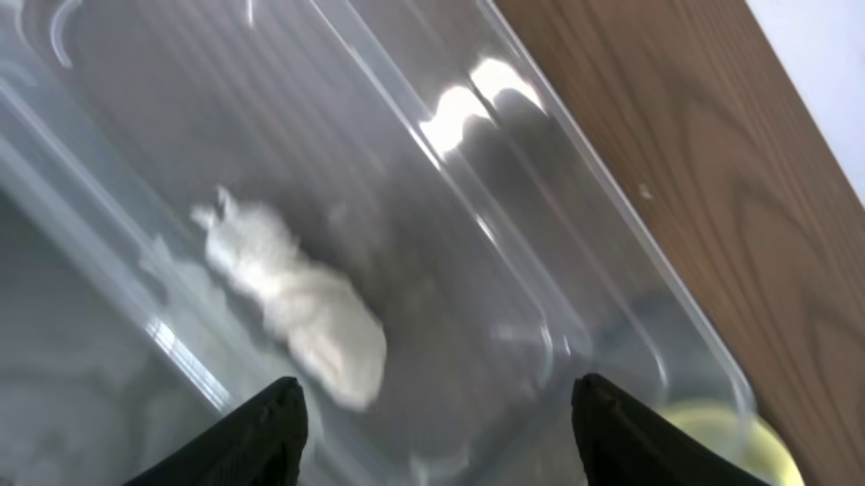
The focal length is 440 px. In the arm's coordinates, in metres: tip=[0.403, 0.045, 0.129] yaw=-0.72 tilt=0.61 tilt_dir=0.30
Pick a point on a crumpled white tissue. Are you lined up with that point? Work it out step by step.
Crumpled white tissue: pixel (304, 304)
Where the gripper would land if lowered vertically: (357, 334)
Error right in the picture ≈ -0.022 m
Error up in the picture ≈ 0.013 m
Picture right, in the arm's axes = (cos(yaw), sin(yaw)) = (cos(-0.72), sin(-0.72)) = (0.752, -0.659)
Picture up, in the arm's axes = (-sin(yaw), cos(yaw)) = (0.659, 0.752)
Move = error right × picture right + error up × picture up = -0.022 × (0.752, -0.659) + 0.013 × (0.659, 0.752) = (-0.008, 0.024) m
Goal = tip + move = (0.403, 0.045) + (-0.008, 0.024) = (0.395, 0.069) m
Length of the move = √((-0.008)² + 0.024²) = 0.025 m
Lined up (within 0.02 m)? 0.025 ≥ 0.02, so no
